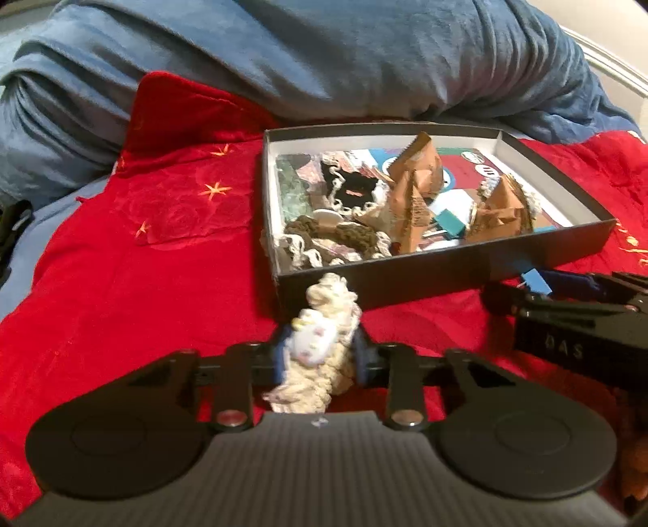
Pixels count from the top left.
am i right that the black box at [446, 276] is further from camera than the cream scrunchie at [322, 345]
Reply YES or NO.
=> YES.
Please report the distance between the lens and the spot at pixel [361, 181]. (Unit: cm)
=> Close to 23 centimetres.
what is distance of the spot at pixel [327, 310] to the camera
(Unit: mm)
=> Looks like 127 millimetres.
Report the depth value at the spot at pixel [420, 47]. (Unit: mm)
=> About 302 millimetres.
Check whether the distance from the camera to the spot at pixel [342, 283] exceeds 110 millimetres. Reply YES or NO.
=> YES.
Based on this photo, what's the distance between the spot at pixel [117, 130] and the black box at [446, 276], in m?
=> Straight line: 0.40 metres.
